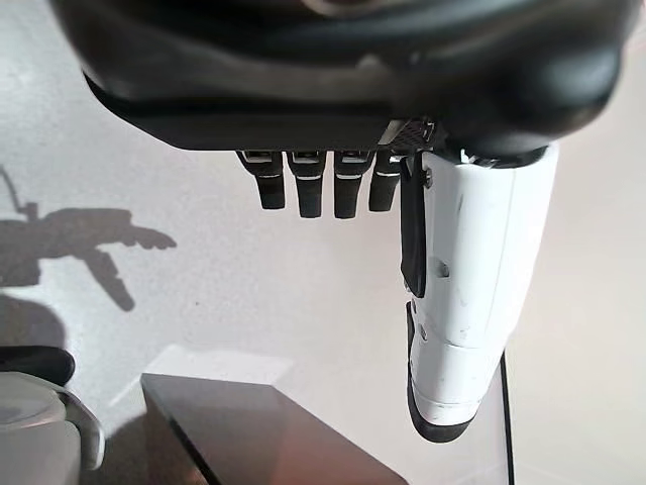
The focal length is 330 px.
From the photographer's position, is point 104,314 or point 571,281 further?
point 571,281

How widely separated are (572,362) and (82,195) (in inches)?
67.53

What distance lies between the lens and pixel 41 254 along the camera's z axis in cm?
44.5

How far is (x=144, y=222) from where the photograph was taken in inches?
21.29

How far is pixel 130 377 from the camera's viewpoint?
49.5 centimetres

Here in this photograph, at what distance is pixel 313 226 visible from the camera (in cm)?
83.1

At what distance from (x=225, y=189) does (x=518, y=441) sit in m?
1.624

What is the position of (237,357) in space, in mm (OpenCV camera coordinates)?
(-175, 226, 624)

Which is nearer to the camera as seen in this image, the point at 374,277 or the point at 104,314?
the point at 104,314

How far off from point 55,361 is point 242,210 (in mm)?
378

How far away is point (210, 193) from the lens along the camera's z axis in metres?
0.635

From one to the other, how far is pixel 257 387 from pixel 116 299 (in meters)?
0.292

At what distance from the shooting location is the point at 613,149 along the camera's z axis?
134.6cm

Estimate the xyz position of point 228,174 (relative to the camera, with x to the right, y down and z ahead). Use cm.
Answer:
(-20.9, -13.0, 67.4)

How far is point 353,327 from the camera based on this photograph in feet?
2.873

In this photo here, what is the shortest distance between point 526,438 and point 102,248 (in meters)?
1.729

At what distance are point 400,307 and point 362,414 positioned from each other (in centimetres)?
33.9

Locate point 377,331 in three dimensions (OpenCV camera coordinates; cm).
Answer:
(13.3, 26.9, 94.1)

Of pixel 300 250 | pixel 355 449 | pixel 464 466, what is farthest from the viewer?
pixel 464 466

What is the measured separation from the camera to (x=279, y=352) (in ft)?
2.282

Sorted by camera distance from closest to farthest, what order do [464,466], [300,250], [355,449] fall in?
[355,449] < [300,250] < [464,466]

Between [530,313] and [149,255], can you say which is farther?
[530,313]

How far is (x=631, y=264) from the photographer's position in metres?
1.272
